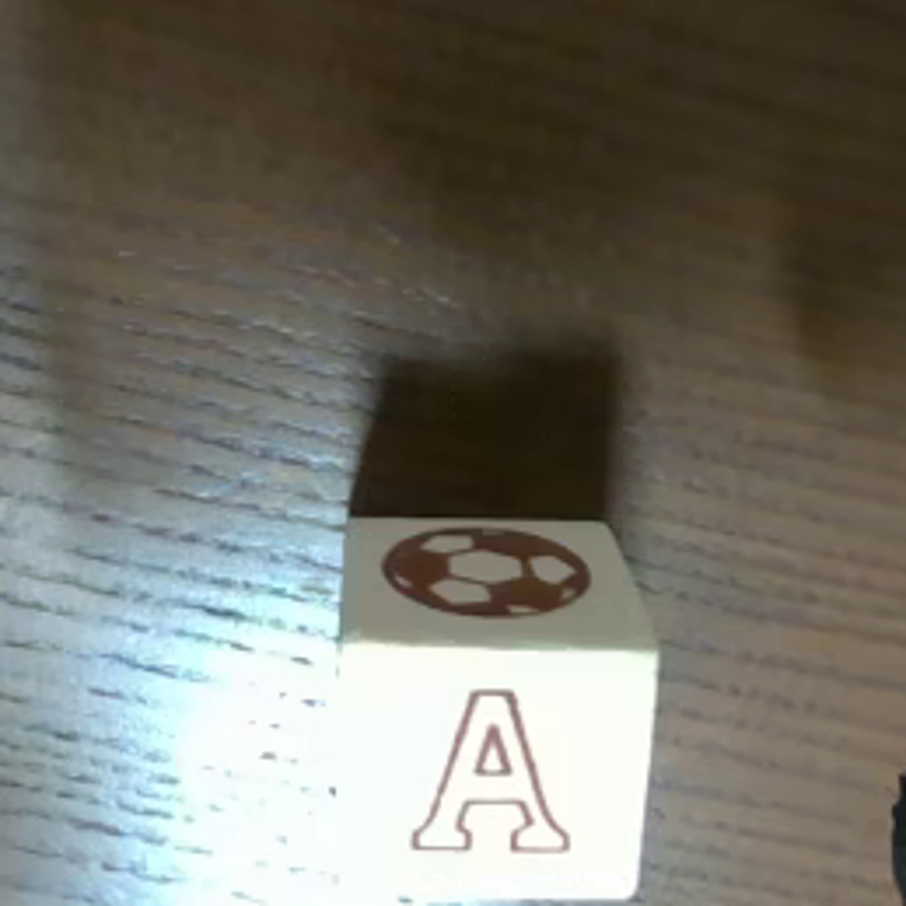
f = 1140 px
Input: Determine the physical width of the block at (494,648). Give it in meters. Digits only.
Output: 0.029
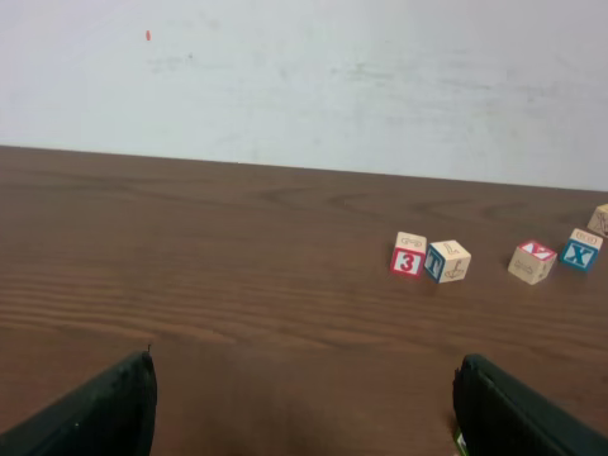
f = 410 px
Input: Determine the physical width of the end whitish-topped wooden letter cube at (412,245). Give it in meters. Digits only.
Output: 0.029
